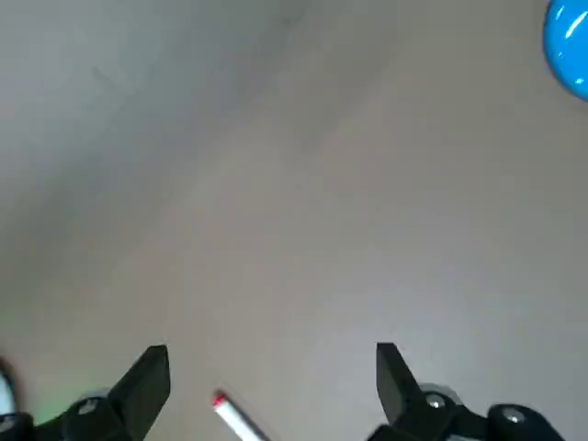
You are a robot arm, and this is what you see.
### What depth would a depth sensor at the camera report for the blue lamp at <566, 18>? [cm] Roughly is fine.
around 31 cm

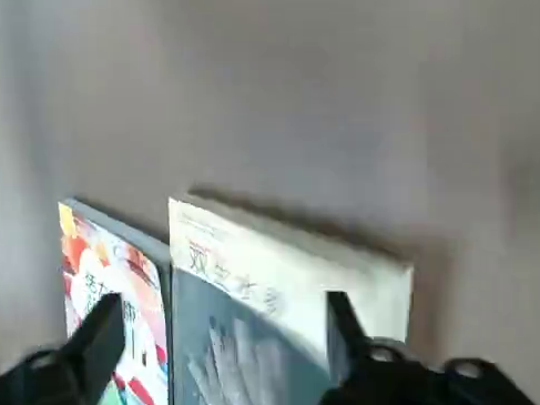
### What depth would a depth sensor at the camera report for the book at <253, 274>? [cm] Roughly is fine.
around 25 cm

